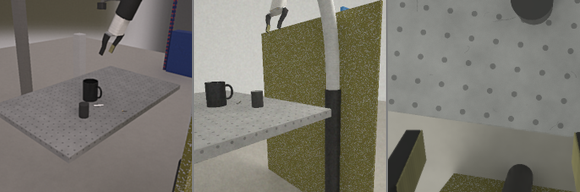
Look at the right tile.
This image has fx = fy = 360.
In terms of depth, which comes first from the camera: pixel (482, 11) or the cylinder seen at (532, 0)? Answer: the cylinder seen at (532, 0)
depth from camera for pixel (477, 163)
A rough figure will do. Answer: 129 centimetres
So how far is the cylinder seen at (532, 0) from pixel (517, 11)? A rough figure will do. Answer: 2 centimetres
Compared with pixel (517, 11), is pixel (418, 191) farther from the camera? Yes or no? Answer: yes
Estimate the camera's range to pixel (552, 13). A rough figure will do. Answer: 43 centimetres
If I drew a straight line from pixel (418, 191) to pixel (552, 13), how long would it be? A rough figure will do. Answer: 105 centimetres
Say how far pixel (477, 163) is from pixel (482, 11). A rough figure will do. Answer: 91 centimetres
